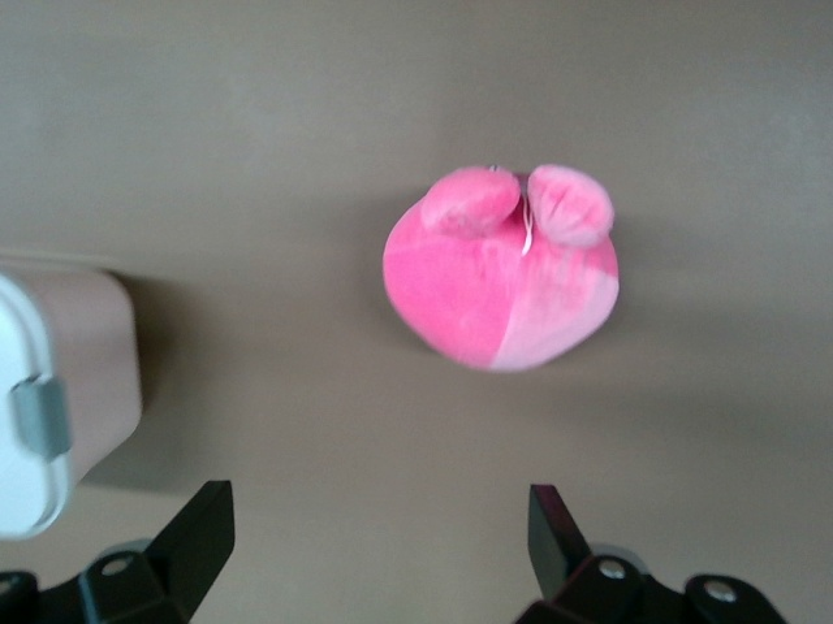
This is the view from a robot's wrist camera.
Q1. The lid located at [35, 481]: how far in front of the fingers, along the direction the hand points? Reply in plain English.
A1. The fingertips would draw level with the lid after a forward move of 9.3 in.

Q2. For alignment with the lid, is a left correction of the hand required?
A2. yes

